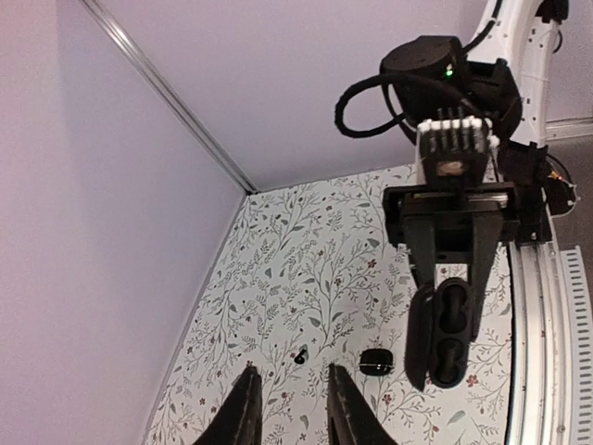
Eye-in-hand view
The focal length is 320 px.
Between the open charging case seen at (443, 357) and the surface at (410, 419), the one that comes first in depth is the open charging case seen at (443, 357).
